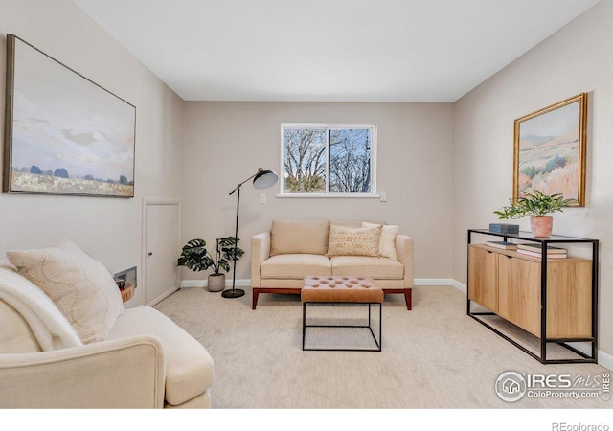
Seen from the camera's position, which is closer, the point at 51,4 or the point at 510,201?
the point at 51,4

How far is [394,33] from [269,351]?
2.56m

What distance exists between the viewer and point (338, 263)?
334cm

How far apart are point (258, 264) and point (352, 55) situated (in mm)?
2155

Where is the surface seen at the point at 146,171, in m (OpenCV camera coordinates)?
(-1.57, -0.43, 3.21)

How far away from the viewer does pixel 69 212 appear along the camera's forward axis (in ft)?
7.02

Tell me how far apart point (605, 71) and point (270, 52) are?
7.89 ft

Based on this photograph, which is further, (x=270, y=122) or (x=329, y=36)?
(x=270, y=122)

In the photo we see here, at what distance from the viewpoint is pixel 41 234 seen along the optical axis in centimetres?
192

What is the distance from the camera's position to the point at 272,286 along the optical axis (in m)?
3.32

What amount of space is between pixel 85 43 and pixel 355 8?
190 cm

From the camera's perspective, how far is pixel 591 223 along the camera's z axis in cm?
219

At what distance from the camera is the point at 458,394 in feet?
5.82

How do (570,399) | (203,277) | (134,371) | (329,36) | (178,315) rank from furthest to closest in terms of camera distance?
(203,277) → (178,315) → (329,36) → (570,399) → (134,371)

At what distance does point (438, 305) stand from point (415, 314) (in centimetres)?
45

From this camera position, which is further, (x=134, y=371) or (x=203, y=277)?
(x=203, y=277)

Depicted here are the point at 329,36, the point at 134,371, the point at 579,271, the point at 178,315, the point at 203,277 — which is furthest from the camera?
the point at 203,277

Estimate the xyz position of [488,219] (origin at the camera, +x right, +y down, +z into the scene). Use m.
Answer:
(1.90, 0.04, 3.41)

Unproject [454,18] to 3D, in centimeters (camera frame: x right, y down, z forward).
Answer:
(106, -141, 236)

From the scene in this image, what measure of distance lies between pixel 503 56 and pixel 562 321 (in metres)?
2.26

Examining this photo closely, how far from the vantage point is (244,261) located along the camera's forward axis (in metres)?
4.24

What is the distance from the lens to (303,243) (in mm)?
3859

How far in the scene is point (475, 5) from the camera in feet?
7.23
